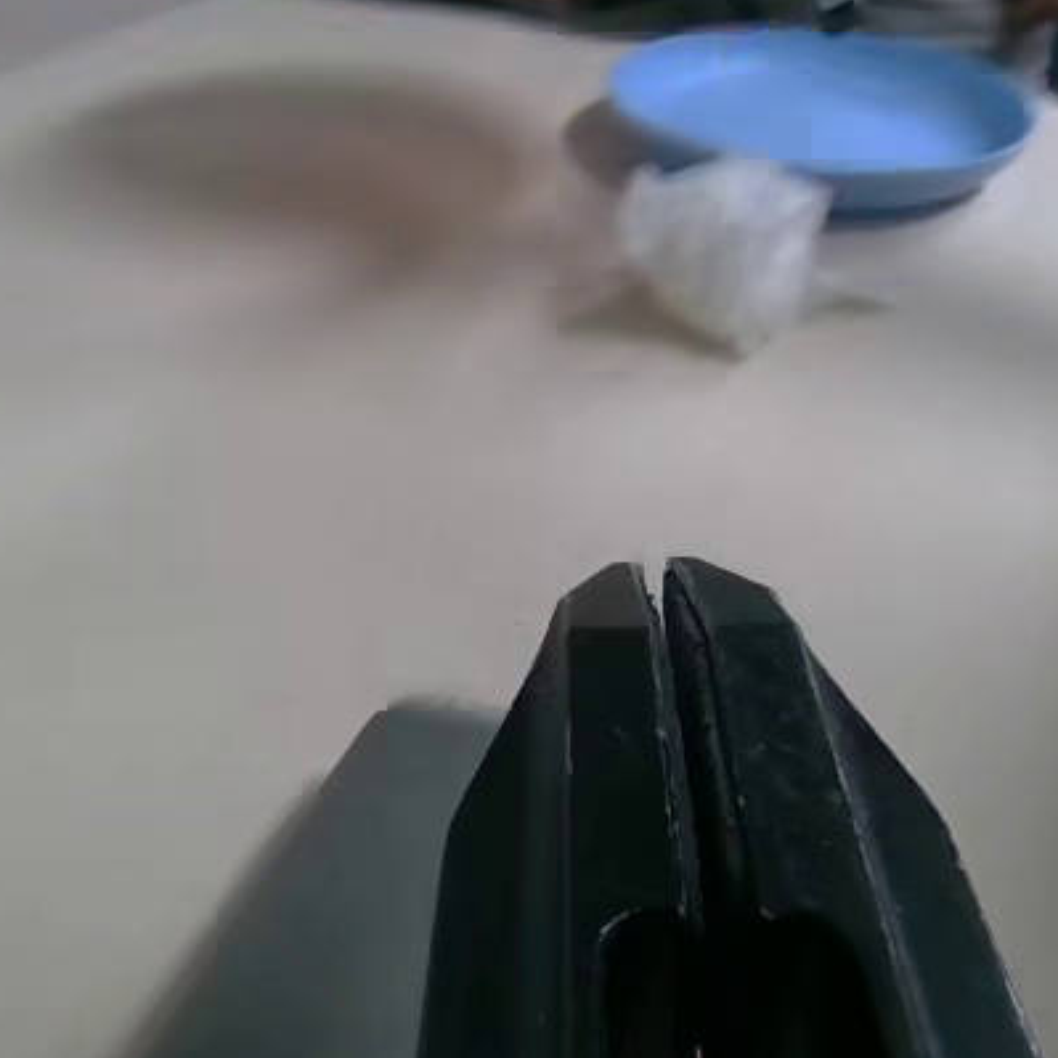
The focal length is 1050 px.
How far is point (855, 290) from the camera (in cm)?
36.7
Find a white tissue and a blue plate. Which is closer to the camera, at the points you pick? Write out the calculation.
White tissue: pixel (719, 234), depth ≈ 31.1 cm
Blue plate: pixel (908, 125), depth ≈ 49.1 cm
Comparison: 31.1 < 49.1
Closer: white tissue
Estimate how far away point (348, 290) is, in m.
0.352
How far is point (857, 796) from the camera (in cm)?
6.4
